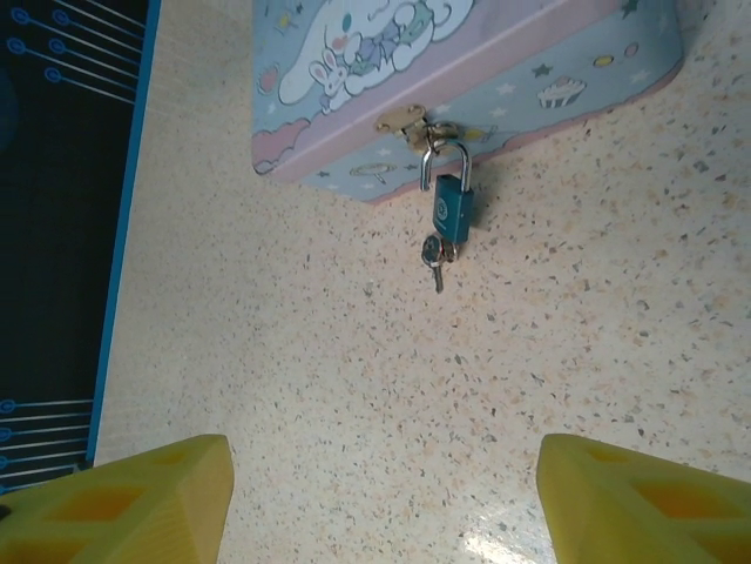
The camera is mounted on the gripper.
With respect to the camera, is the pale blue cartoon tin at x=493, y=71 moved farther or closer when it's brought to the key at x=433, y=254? farther
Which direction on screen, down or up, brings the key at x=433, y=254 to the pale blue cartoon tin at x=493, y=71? up
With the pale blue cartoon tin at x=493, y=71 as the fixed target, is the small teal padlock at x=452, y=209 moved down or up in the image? up
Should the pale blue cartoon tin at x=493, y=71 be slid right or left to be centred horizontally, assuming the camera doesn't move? left
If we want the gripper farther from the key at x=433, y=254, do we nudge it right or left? left
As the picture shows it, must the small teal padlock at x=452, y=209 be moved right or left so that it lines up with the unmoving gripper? left
